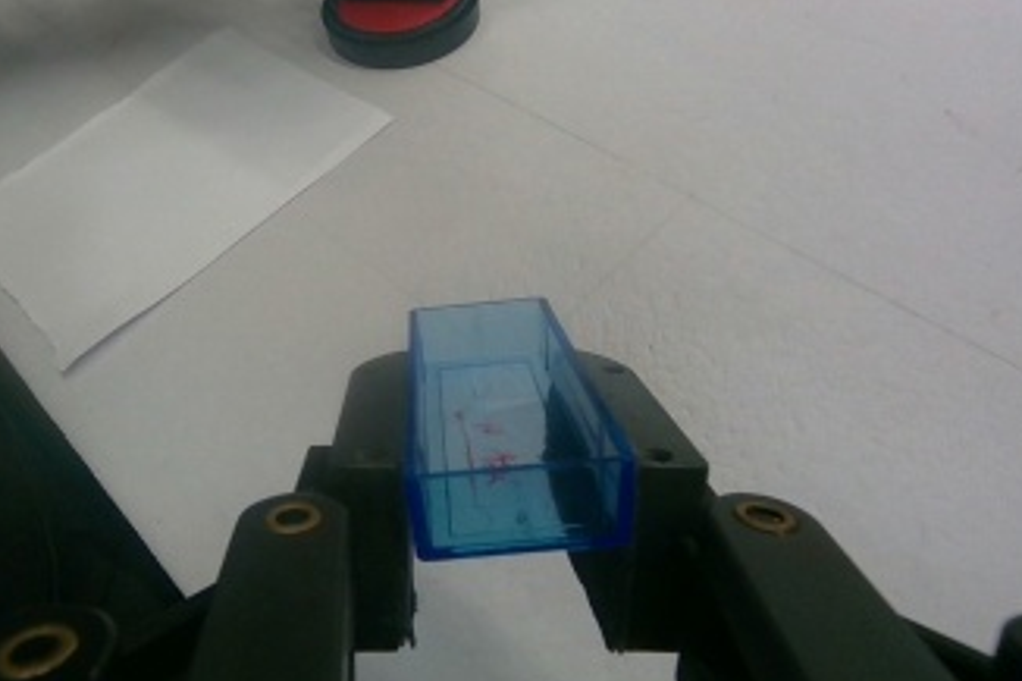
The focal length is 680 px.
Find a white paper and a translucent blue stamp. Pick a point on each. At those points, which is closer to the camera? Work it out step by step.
White paper: at (95, 230), depth: about 25.8 cm
Translucent blue stamp: at (521, 503), depth: about 7.7 cm
Depths: 7.7 < 25.8
Closer to the camera: translucent blue stamp
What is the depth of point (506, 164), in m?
0.249
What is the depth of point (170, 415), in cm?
21.1
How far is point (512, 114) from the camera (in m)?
0.263
